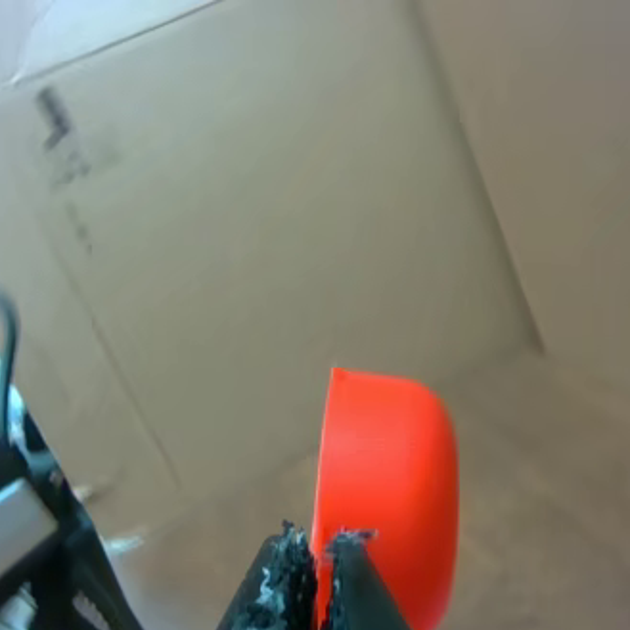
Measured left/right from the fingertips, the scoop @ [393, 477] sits 1.1 centimetres right.
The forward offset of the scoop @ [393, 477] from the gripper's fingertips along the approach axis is 2.2 centimetres.
